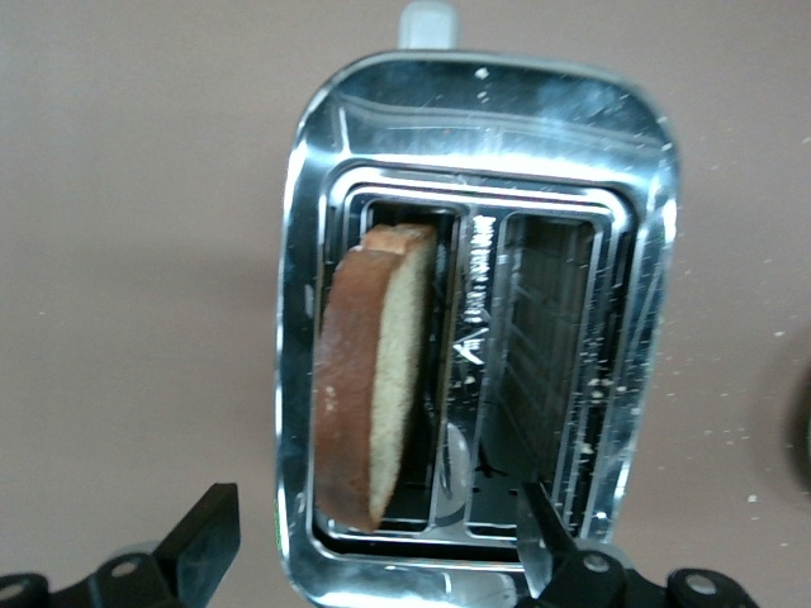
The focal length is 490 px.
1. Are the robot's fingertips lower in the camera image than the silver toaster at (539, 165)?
yes
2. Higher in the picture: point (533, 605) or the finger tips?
the finger tips
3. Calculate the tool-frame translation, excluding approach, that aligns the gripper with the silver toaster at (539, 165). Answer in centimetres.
5.7 centimetres right; 11.3 centimetres up
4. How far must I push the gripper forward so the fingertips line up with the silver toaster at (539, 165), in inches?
about 0.8 inches
